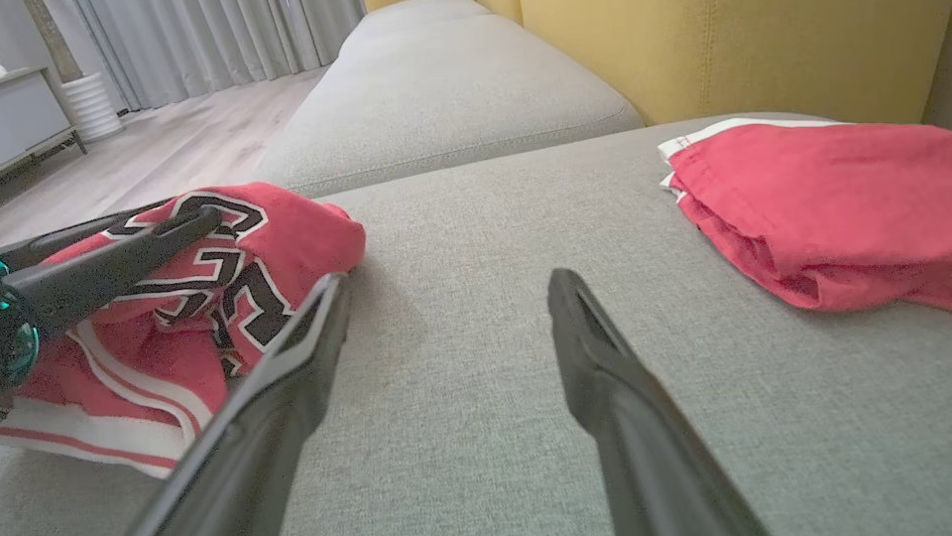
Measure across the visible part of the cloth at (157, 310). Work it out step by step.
Physical size ≈ 15.7 cm
Edge pixels: (33, 448), (271, 186)
Apparent size = sqrt((271 - 33)^2 + (448 - 186)^2) = 354 px
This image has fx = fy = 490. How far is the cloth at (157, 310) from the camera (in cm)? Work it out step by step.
Depth = focal length * physical size / apparent size = 490 * 15.7 / 354 = 21.7 cm
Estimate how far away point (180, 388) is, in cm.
21.3
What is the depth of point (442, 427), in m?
0.20
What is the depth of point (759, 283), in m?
0.24
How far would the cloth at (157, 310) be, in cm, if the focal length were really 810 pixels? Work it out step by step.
Depth = focal length * physical size / apparent size = 810 * 15.7 / 354 = 35.9 cm
